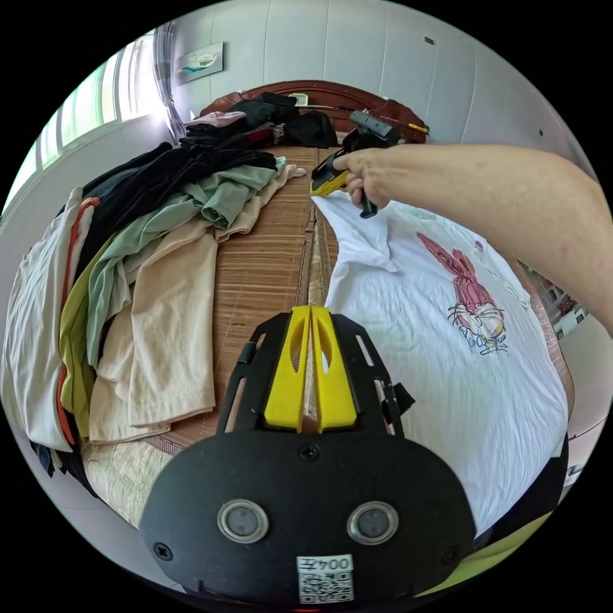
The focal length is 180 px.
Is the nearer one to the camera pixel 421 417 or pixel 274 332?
pixel 274 332

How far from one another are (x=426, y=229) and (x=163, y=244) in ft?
2.061

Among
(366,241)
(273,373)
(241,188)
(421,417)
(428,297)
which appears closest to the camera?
(273,373)

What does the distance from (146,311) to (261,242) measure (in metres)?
0.249

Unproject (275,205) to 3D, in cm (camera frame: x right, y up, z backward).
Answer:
(-8.9, 29.1, -43.4)

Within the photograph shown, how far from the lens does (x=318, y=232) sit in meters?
0.364

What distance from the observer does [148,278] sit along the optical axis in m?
0.221

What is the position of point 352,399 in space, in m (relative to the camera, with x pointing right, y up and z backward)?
(0.018, -0.035, -0.067)

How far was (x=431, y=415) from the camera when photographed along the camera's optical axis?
178 mm

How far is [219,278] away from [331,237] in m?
0.235

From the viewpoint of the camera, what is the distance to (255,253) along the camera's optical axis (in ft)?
1.071

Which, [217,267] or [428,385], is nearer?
[428,385]

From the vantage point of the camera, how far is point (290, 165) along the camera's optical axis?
0.530m

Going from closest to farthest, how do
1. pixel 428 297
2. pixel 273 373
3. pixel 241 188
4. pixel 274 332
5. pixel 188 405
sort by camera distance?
pixel 273 373, pixel 274 332, pixel 188 405, pixel 428 297, pixel 241 188

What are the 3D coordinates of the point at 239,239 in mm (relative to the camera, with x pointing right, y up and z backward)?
(-146, 158, -351)

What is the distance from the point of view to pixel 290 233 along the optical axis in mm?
361

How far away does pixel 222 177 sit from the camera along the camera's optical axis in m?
0.341

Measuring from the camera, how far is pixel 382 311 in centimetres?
26.0

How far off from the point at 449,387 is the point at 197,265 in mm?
456

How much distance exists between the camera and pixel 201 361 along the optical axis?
0.643ft

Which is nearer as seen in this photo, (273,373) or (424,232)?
(273,373)

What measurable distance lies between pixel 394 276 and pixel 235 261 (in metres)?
0.294

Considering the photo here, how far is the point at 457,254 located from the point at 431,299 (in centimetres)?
24.4
